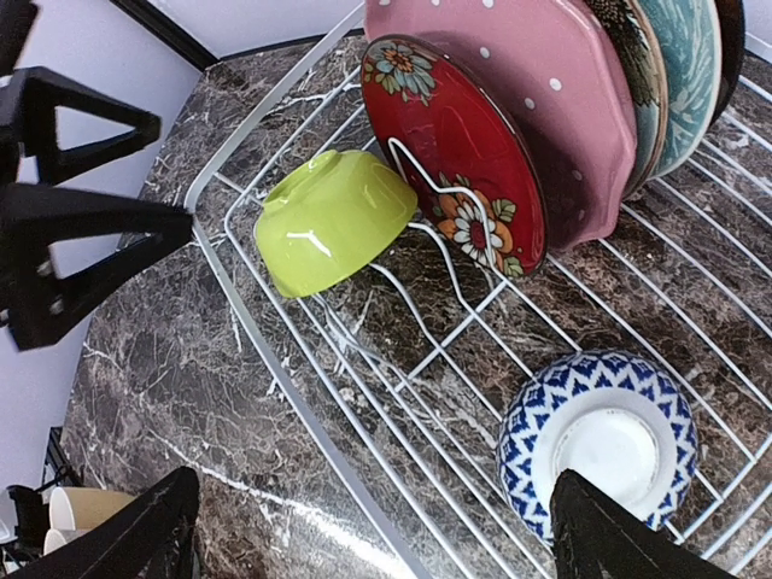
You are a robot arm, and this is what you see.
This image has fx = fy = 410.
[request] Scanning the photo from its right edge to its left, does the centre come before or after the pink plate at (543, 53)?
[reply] after
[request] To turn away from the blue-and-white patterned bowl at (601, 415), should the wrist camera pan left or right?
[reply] left
